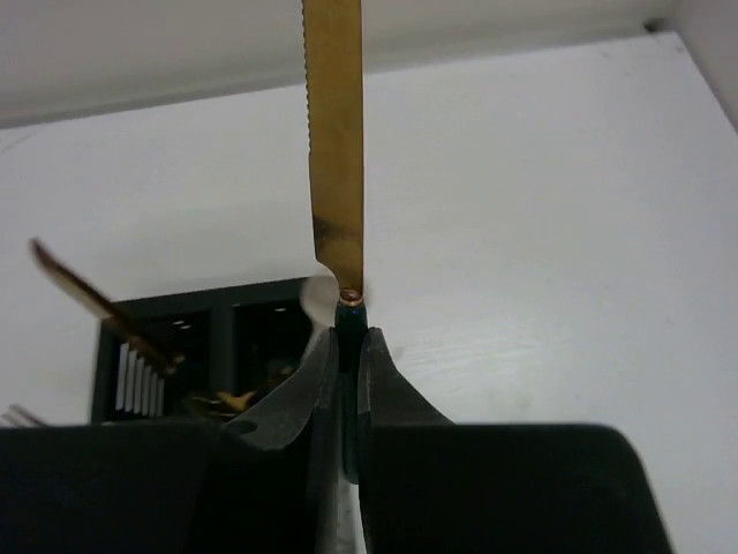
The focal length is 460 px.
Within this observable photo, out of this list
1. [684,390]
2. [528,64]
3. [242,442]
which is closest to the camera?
[242,442]

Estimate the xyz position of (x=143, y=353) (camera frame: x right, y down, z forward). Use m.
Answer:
(-0.174, 0.056, 0.347)

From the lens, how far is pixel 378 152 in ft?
1.810

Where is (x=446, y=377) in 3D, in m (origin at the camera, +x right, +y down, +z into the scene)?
(0.074, 0.095, 0.444)

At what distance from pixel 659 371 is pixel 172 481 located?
0.508 metres

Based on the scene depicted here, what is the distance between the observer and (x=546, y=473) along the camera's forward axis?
3.1 cm

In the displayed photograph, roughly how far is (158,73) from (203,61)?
6.1 cm

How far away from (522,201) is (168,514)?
533mm

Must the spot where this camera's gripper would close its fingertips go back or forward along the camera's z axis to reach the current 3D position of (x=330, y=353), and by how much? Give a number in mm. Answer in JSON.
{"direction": "back", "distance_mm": 32}

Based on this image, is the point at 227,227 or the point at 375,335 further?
the point at 227,227

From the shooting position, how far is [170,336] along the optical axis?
0.357 m

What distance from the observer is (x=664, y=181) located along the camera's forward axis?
522mm

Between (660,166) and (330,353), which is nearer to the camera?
(330,353)

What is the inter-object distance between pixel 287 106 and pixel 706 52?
54.4 centimetres

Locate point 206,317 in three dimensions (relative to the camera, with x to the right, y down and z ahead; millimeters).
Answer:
(-125, 29, 346)

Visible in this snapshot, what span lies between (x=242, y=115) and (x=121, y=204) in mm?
185

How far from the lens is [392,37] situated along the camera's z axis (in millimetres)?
592

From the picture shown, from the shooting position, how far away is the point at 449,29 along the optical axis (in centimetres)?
59.6

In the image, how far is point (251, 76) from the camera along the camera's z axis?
610 mm

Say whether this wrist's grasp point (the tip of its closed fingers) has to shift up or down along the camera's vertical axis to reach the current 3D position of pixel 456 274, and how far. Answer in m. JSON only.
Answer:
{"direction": "up", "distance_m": 0.026}

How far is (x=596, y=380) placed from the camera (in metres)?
0.437

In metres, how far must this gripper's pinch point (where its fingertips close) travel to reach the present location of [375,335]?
0.015

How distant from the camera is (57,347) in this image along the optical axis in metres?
0.471

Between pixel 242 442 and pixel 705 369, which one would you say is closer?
pixel 242 442

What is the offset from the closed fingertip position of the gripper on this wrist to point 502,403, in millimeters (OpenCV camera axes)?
(130, 98, 283)

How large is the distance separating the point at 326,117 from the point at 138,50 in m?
0.559

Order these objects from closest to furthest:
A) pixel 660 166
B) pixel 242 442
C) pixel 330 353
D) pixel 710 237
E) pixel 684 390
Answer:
pixel 242 442, pixel 330 353, pixel 684 390, pixel 710 237, pixel 660 166
